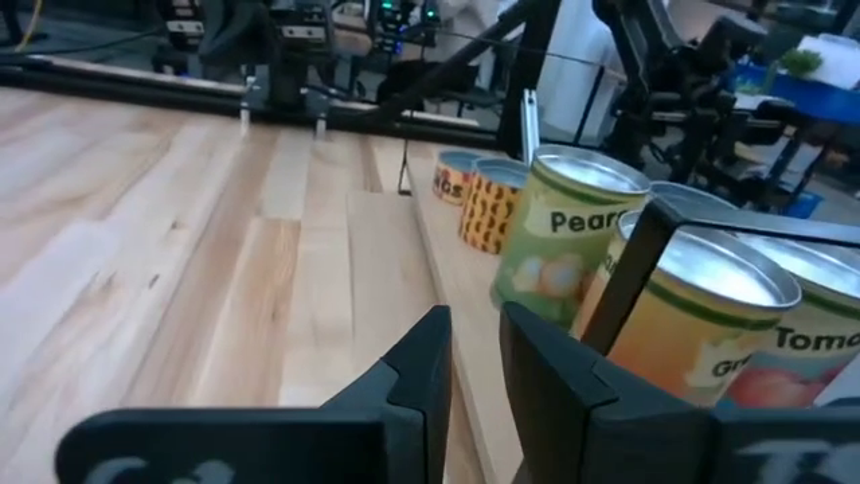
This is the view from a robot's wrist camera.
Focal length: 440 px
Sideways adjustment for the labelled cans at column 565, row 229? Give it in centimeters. 6.2 cm right.
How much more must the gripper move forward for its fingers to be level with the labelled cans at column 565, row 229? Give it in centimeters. 13.4 cm.
